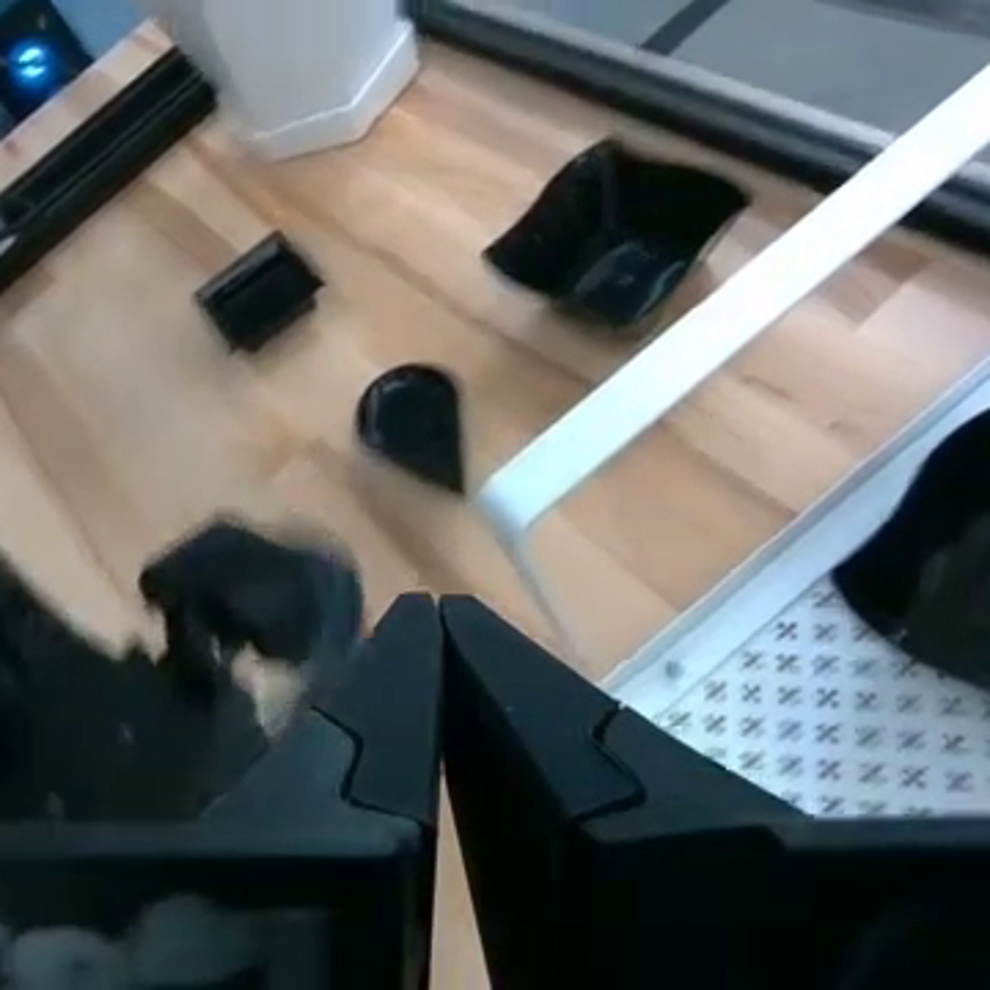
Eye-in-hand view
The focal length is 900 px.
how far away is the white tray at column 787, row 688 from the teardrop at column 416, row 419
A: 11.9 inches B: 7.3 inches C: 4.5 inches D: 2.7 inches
B
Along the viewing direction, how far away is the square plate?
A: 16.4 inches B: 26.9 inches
A
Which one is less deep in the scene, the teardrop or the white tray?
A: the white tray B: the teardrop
A
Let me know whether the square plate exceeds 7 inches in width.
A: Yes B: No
B
